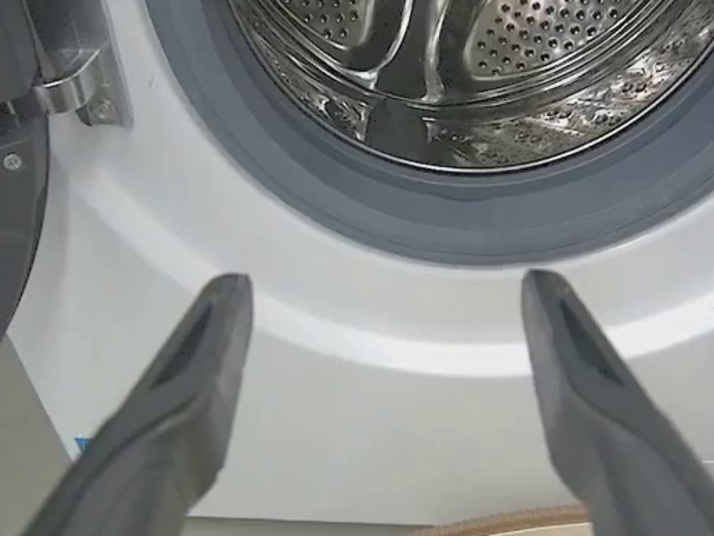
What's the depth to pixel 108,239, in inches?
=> about 15.8 in
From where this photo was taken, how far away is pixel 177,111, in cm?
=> about 36.8 cm
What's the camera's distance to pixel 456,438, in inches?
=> about 19.6 in
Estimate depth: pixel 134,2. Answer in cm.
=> about 33.1 cm
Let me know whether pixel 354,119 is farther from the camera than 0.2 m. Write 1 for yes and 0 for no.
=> 1
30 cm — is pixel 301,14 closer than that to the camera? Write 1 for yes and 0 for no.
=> 0
